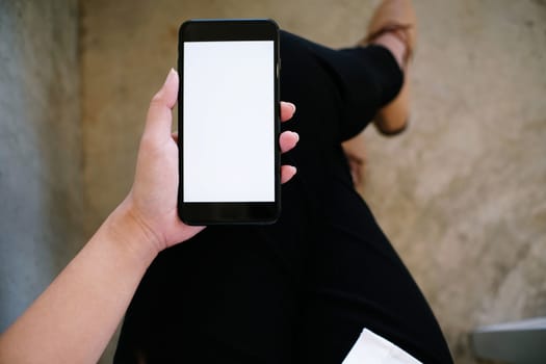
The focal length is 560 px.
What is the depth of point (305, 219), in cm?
49.9
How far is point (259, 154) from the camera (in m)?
0.440
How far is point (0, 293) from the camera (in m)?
0.468
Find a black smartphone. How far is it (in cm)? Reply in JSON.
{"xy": [228, 121], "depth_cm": 44.1}
